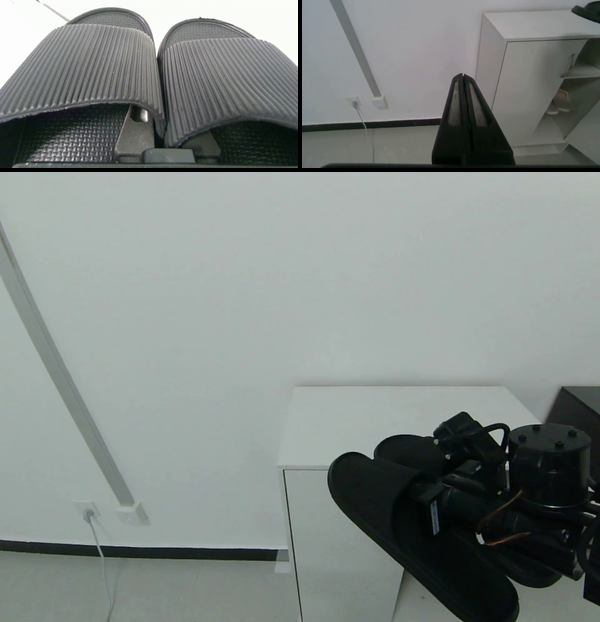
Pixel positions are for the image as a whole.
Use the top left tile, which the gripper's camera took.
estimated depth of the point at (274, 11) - 0.318 meters
